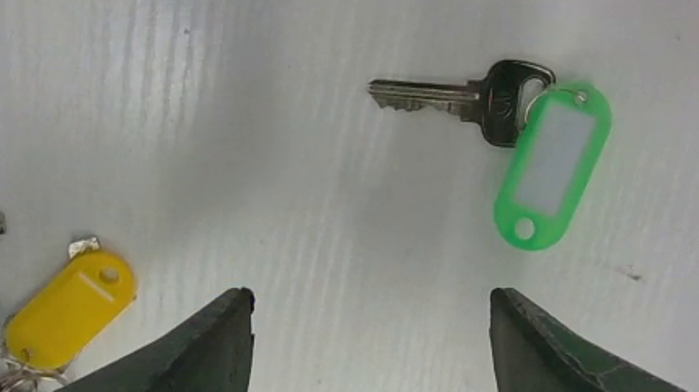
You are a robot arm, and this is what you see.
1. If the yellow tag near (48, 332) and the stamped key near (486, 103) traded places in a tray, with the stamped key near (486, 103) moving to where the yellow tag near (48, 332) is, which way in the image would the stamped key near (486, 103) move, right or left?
left
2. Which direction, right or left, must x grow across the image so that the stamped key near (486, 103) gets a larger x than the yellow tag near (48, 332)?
right
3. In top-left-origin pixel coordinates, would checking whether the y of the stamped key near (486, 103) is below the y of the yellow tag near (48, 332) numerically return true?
yes
